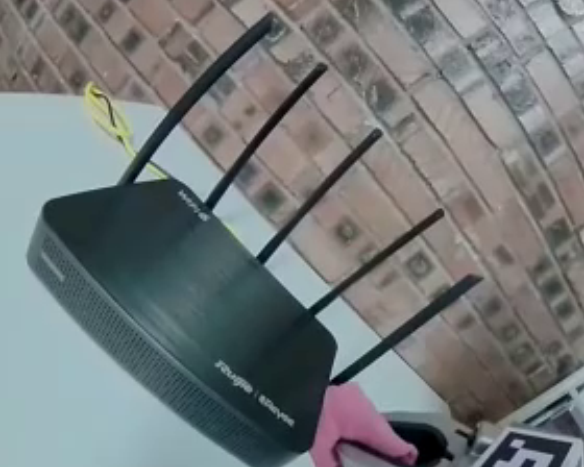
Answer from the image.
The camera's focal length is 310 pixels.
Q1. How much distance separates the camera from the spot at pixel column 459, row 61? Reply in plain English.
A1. Roughly 17.6 inches from the viewpoint.

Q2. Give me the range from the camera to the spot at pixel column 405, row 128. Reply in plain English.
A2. The camera is 19.3 inches from the spot at pixel column 405, row 128.

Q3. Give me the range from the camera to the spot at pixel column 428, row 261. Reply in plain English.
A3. Close to 20.3 inches.

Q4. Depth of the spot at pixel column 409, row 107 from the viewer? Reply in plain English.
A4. Somewhere near 19.0 inches.

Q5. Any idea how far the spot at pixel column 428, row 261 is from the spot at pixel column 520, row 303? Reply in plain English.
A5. ~8.1 inches

